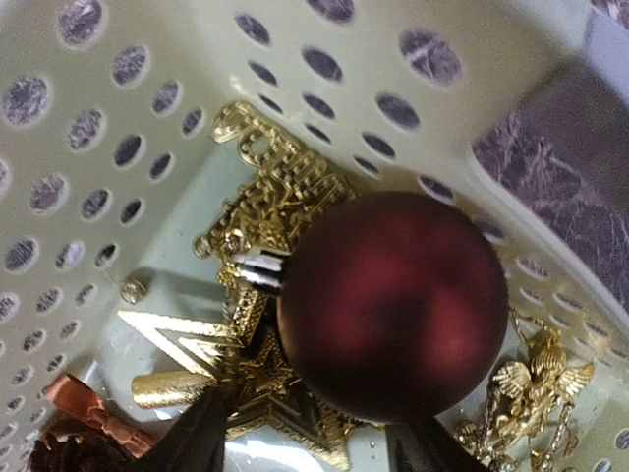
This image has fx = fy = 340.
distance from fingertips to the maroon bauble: 0.06 meters
